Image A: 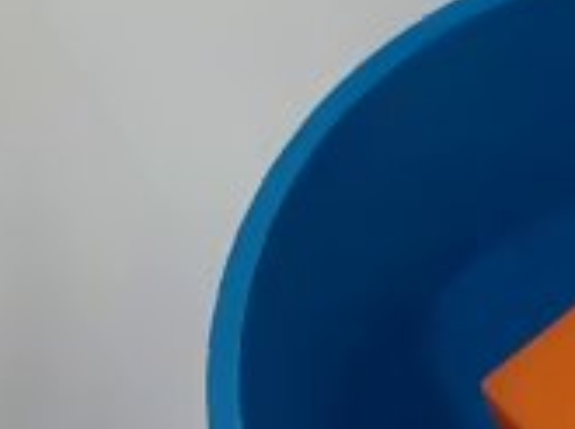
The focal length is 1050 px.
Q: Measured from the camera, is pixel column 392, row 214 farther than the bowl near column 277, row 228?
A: Yes.
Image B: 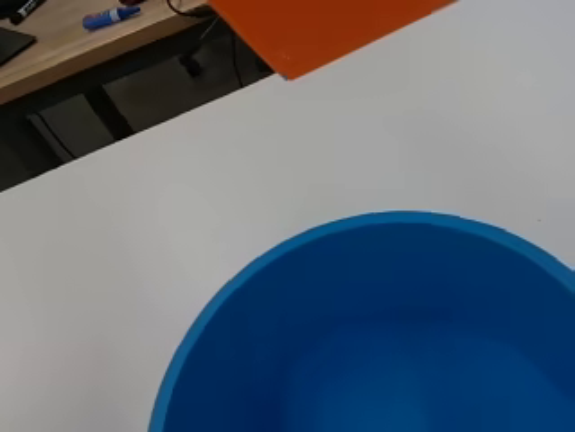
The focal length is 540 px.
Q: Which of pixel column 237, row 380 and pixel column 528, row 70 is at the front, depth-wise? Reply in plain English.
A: Looks like pixel column 237, row 380.
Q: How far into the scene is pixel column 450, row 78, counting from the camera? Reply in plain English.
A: 431 millimetres or so.
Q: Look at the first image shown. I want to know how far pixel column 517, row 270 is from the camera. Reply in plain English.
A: Roughly 284 millimetres from the viewpoint.
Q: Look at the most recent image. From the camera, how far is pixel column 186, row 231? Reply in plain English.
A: It's 411 millimetres away.
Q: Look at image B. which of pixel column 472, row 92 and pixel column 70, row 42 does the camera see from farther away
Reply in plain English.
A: Pixel column 70, row 42 is the more distant one.
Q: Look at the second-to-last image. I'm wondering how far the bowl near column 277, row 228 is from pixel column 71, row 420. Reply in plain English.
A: Just about 137 millimetres.
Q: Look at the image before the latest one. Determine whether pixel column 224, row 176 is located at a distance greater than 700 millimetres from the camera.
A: No.
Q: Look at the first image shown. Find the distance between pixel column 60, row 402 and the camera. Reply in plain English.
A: Close to 321 millimetres.
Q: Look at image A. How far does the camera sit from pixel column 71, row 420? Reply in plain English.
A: Its depth is about 317 millimetres.
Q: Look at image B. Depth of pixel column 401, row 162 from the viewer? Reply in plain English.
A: Depth: 389 millimetres.
